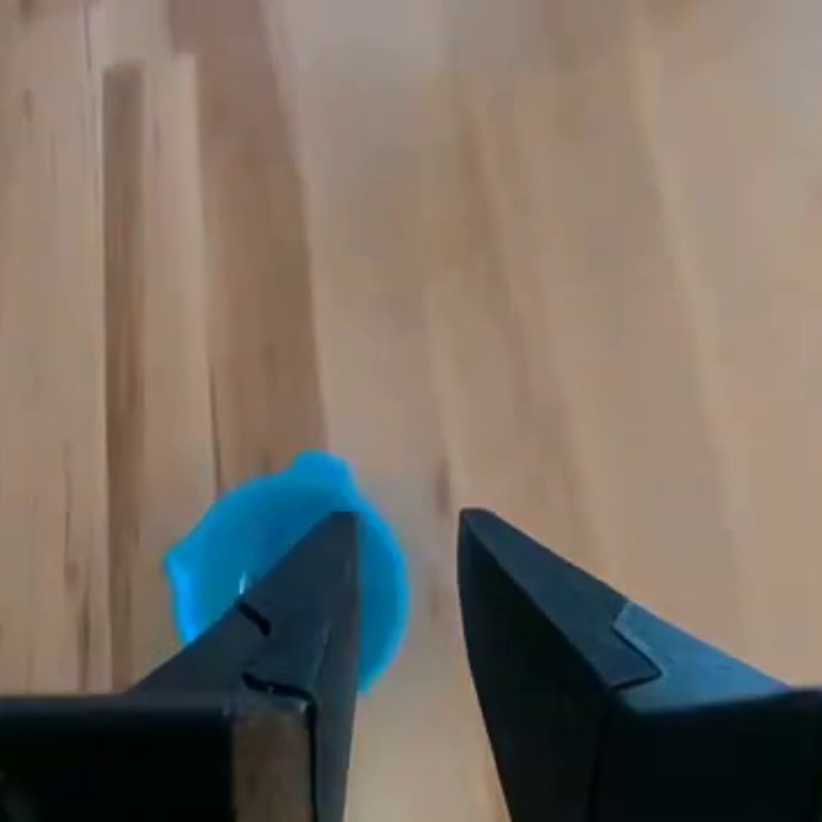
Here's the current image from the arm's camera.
the teal cup near (x=252, y=528) left/right of gripper:
left
remaining fingertip advance to the teal cup near (x=252, y=528) (cm):
11.9
